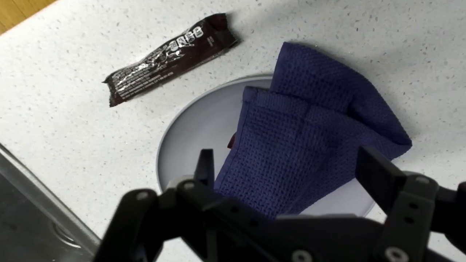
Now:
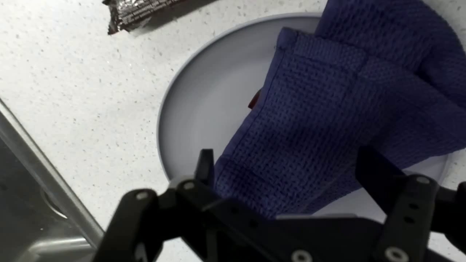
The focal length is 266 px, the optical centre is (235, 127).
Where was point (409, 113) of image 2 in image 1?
[346, 141]
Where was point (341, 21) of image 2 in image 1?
[287, 81]
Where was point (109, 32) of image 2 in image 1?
[110, 105]
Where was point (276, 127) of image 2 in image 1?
[250, 164]
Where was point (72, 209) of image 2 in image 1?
[88, 241]
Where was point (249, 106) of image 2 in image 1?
[228, 146]
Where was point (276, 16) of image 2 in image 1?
[239, 78]
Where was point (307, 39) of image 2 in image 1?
[264, 94]
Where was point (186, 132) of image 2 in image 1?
[180, 169]
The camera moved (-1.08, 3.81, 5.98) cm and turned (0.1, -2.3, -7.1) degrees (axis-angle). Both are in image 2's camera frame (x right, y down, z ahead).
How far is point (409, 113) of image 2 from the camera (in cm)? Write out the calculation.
In image 1: (346, 141)
Lens distortion: small
With the camera's turn undone = (346, 141) rotated by (-0.1, 2.3, 7.1) degrees = (356, 156)
Parallax in x = 356 - 409 = -53 px
Pixels from centre = 356 - 235 = 121 px
Depth = (focal length × move right - pixels from centre × move ahead) / parallax = (266 × (-1.08) - 121 × 5.98) / (-53) = (-287.28 - 723.58) / (-53) = -1010.86 / (-53) = 19.1 cm
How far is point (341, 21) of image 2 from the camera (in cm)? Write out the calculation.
In image 1: (287, 81)
Lens distortion: small
With the camera's turn undone = (287, 81) rotated by (-0.1, 2.3, 7.1) degrees = (303, 89)
Parallax in y = 89 - 21 = 68 px
Pixels from centre = 89 - 127 = -38 px
Depth = (focal length × move down - pixels from centre × move ahead) / parallax = (266 × 3.81 - (-38) × 5.98) / 68 = (1013.46 - (-227.24)) / 68 = 1240.7 / 68 = 18.2 cm
